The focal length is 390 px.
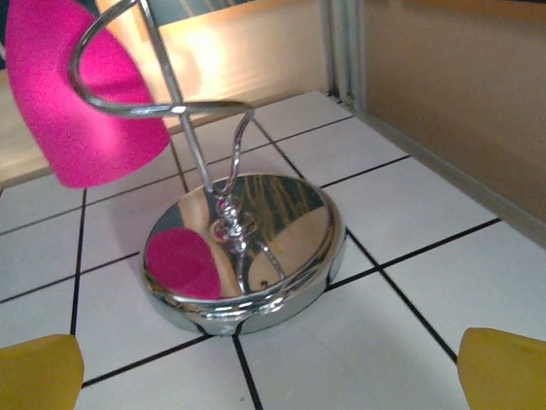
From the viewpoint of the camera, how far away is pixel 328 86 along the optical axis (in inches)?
21.27

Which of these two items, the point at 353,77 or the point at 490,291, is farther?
the point at 353,77

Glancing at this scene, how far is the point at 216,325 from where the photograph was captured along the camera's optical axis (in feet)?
0.738

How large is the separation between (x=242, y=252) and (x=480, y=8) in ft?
0.886

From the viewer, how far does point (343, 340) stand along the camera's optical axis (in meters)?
0.213

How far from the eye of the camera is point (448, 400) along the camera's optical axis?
0.180m

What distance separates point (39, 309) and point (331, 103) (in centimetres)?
36.8

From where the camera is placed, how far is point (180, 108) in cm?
17.4

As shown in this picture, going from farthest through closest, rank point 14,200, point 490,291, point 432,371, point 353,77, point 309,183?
point 353,77, point 14,200, point 309,183, point 490,291, point 432,371

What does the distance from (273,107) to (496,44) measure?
0.818 feet

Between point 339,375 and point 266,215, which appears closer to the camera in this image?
point 339,375

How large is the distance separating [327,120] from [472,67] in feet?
0.485

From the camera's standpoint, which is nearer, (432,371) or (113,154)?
(432,371)

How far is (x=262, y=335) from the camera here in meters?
0.223

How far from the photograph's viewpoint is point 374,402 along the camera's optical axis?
0.603 feet

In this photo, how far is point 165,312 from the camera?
0.239 metres

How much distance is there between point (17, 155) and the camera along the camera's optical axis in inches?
17.62

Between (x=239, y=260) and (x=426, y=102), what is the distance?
274 mm

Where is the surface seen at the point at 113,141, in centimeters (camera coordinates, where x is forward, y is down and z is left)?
(22.9, -3.9, 9.7)

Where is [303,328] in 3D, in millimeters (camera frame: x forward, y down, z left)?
(223, 72, -18)

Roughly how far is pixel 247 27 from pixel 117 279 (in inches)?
13.45

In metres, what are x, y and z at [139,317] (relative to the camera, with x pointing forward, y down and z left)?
(0.249, 0.074, 0.089)

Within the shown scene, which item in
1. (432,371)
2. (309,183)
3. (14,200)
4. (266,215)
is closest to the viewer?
(432,371)
